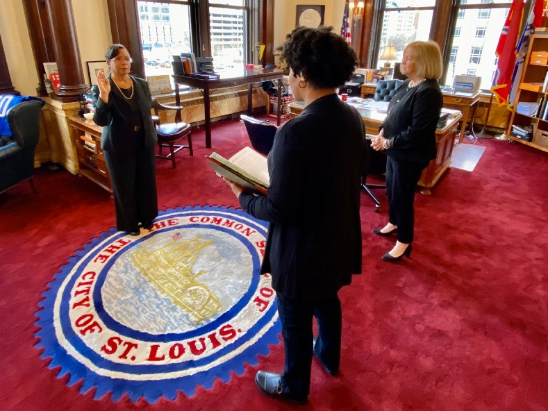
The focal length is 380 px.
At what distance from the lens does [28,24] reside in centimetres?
400

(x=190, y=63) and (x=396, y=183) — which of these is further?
(x=190, y=63)

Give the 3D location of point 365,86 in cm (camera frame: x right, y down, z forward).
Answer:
(144, -188, 615)

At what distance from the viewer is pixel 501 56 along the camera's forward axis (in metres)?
5.65

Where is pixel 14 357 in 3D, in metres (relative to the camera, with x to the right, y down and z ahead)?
(-1.37, 0.80, 1.93)

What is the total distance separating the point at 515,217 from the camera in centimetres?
360

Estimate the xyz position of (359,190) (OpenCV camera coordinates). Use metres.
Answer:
(0.31, -0.05, 1.42)

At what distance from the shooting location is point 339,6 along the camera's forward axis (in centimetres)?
692

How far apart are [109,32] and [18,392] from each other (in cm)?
446

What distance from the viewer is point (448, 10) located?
604cm

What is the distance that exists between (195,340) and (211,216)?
4.89ft

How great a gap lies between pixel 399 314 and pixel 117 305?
1.72 m

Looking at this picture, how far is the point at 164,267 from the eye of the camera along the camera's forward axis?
267 centimetres

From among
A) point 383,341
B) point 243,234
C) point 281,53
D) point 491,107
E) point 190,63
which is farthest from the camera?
point 491,107

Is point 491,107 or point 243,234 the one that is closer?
point 243,234

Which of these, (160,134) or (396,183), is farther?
(160,134)

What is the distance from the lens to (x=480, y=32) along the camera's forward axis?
6.09 m

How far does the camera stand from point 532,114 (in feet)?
17.6

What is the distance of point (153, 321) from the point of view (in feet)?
7.22

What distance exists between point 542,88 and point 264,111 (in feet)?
14.2

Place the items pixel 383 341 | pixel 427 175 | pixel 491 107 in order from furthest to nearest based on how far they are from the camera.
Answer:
pixel 491 107, pixel 427 175, pixel 383 341

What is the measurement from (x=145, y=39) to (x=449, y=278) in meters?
4.86

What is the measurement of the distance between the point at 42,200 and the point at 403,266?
11.0 ft
